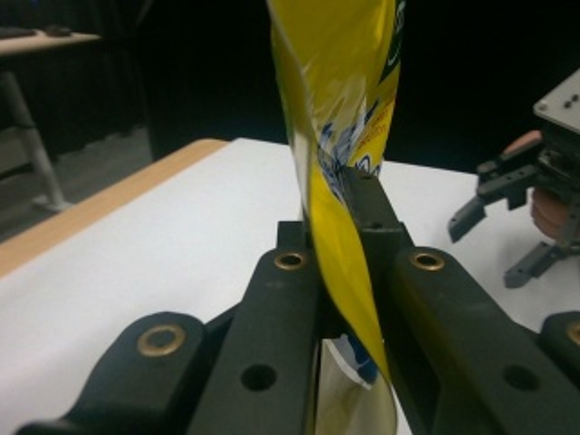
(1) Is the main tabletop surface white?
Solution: Yes, it is white.
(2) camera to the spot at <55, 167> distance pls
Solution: 2224 millimetres
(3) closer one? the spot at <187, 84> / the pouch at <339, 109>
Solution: the pouch at <339, 109>
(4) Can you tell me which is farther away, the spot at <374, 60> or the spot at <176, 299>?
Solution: the spot at <176, 299>
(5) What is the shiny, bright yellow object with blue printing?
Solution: A plastic package.
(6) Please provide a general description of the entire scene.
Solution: A dark gripper with brass-coloured rings at its joints is holding a yellow plastic package above a white tabletop with a wooden edge. Another dark gripper is visible on the right, near a rounded, brownish object. The background is mostly black, with part of another table at the upper left.
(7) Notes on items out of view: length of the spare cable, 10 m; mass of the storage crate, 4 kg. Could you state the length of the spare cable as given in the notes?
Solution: The spare cable is 10 m long.
